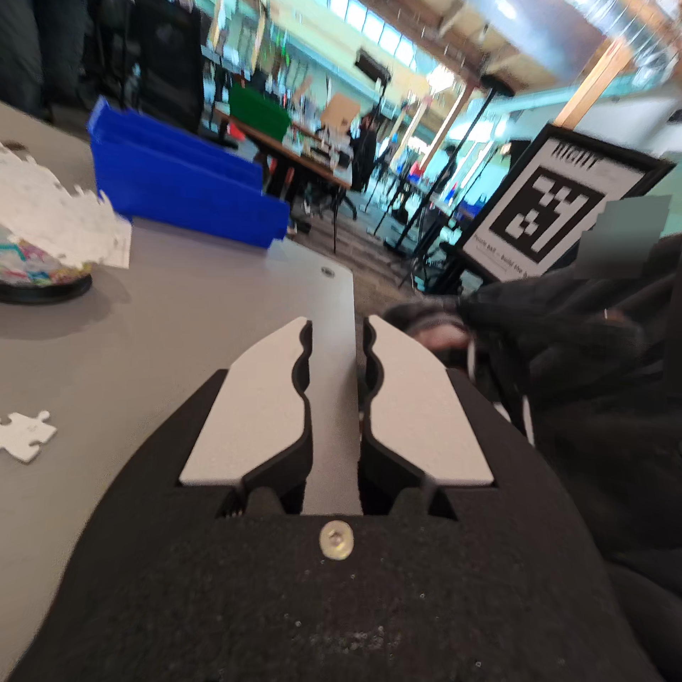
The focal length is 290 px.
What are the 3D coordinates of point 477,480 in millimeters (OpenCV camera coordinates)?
(30, 30, 62)

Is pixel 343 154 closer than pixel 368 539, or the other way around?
pixel 368 539

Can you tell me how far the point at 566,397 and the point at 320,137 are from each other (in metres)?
2.649

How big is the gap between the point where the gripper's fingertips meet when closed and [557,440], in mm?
313

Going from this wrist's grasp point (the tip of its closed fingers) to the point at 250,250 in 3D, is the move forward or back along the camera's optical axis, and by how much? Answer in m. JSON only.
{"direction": "forward", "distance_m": 0.401}

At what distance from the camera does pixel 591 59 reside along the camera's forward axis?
337.4 cm

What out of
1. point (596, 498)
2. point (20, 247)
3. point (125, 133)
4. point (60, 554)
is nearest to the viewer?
point (60, 554)

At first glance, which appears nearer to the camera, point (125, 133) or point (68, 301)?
point (68, 301)

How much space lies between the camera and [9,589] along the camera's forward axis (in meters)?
0.147

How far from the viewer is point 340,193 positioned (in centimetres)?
269.1

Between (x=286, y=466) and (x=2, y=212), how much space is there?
1.356 feet

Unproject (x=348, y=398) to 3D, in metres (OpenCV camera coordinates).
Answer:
(0.010, 0.073, 0.369)

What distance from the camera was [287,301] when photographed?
18.50 inches

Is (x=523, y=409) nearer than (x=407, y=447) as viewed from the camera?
No

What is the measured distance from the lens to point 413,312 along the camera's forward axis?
1.232ft

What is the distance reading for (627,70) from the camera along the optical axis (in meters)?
3.158

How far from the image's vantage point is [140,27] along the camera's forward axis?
1604 mm

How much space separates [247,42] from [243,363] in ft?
24.106

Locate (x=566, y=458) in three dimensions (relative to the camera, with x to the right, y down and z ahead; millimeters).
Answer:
(235, 122, 299)

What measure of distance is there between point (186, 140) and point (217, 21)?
5.794 meters

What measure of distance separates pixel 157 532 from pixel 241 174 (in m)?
0.735

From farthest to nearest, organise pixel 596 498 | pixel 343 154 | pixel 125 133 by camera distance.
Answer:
pixel 343 154 → pixel 125 133 → pixel 596 498

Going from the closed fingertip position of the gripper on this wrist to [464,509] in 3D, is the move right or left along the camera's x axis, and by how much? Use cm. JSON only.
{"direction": "right", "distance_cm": 2.6}

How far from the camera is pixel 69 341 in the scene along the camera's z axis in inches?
10.06

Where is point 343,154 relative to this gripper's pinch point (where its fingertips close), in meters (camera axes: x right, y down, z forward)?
(0.016, -1.212, 1.730)

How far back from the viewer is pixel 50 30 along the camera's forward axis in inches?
72.17

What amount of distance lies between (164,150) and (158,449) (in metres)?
0.688
